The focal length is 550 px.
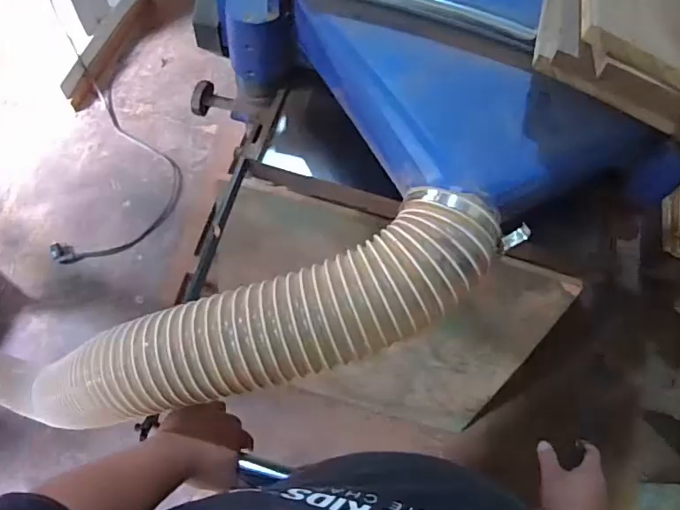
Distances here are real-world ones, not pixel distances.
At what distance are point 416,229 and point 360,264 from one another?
64 millimetres

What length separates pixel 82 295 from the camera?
1.489 metres

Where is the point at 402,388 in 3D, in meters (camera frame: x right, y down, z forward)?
(0.156, 0.332, 1.326)

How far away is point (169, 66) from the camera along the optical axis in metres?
1.788

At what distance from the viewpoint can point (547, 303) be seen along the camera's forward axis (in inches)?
40.86

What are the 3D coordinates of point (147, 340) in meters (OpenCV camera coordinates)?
(-0.200, 0.088, 0.538)

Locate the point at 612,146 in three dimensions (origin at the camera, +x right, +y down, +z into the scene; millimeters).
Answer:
(346, -139, 623)

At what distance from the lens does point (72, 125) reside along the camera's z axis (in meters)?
1.658

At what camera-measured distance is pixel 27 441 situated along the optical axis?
1268 millimetres

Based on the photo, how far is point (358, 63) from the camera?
1.926 feet

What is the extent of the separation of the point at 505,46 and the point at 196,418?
22.60 inches

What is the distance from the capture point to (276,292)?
52.7 centimetres

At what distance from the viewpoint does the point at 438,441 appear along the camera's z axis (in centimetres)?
160.5

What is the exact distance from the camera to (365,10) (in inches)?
23.45
